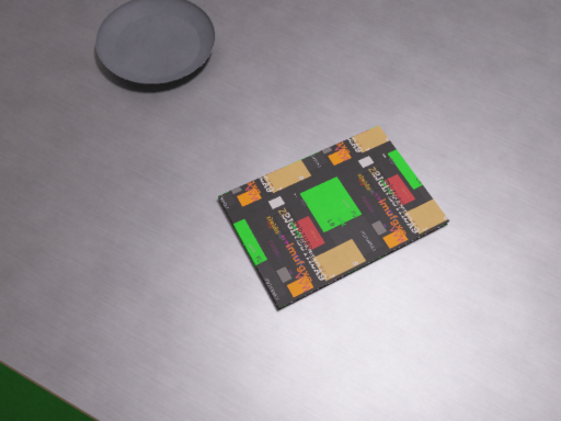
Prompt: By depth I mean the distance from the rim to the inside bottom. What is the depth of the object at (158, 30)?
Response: ~0.6 inches.

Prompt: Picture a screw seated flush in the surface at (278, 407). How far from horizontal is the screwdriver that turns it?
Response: ~90 deg.

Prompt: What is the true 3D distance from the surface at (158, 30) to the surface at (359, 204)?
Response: ~16.4 inches.

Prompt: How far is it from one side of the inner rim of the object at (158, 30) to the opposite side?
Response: ~6.8 inches.

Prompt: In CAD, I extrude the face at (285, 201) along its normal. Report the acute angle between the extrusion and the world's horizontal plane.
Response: ~90 deg.

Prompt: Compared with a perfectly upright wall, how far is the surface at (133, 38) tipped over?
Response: ~90 deg.

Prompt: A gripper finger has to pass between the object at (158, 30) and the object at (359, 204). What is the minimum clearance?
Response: ~7.5 inches.

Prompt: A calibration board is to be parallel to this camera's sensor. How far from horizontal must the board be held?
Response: ~28 deg.

